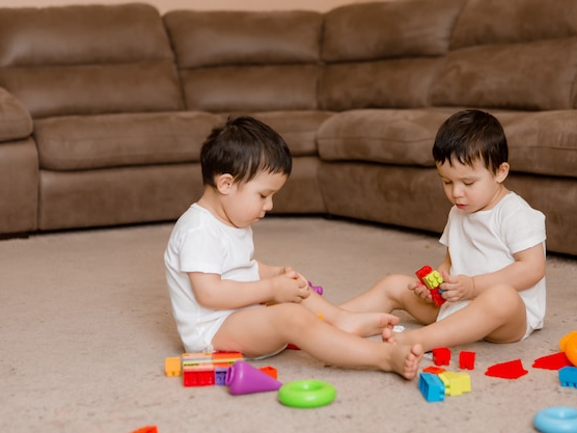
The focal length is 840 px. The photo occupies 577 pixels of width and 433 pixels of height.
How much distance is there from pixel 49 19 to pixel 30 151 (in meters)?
1.04

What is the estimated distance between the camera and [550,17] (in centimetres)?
367

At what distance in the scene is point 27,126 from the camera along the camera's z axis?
358 cm

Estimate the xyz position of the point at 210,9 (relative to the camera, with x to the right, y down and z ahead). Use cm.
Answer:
(-47, -124, 503)

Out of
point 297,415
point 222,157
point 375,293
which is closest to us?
point 297,415

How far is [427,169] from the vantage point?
133 inches

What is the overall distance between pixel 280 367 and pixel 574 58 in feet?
7.51

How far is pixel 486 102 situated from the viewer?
378cm

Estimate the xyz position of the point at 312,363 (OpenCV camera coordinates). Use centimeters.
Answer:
(5, 33, 184)

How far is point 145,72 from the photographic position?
4420mm

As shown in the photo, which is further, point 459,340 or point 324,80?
point 324,80

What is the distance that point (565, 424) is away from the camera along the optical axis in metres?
1.40

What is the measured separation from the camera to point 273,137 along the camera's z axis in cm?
184

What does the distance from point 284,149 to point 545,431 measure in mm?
808

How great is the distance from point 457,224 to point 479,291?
0.22 metres

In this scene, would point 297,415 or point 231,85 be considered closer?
point 297,415

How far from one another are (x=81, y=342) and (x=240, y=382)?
61cm

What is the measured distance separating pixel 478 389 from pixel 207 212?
70 cm

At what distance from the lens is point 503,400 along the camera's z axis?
159 centimetres

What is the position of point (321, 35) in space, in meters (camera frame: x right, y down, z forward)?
(0.19, -1.04, 4.80)

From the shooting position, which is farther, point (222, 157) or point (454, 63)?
point (454, 63)

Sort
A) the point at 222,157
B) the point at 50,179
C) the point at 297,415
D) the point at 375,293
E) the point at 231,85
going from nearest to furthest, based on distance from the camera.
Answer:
the point at 297,415 → the point at 222,157 → the point at 375,293 → the point at 50,179 → the point at 231,85

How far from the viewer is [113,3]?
4697 millimetres
